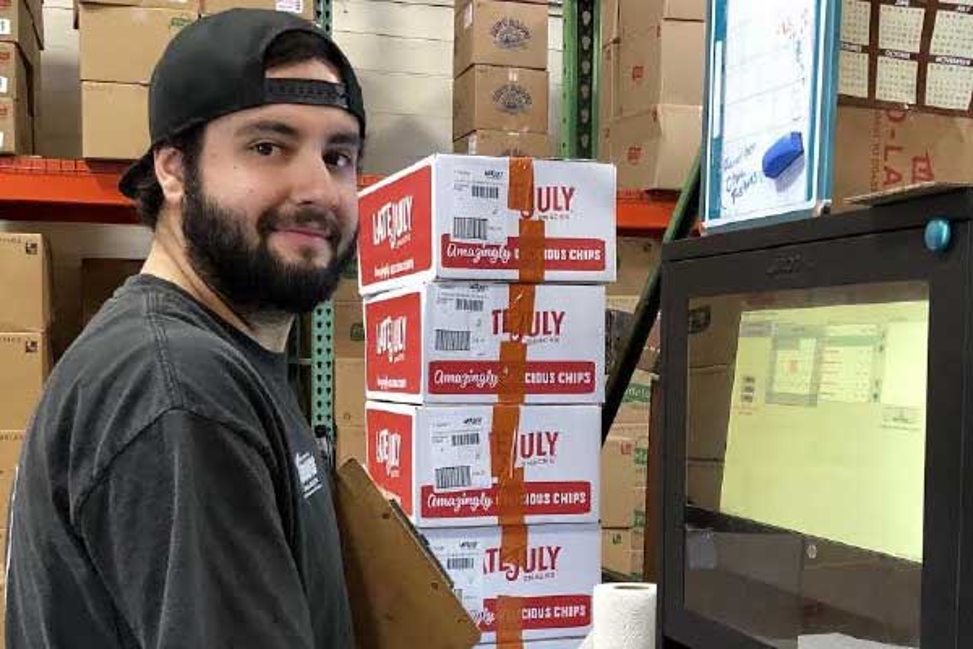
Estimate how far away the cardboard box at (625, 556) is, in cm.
319.3
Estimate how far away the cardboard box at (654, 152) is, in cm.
334.0
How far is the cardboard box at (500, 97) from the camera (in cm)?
354.3
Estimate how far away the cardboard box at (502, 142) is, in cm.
355.1
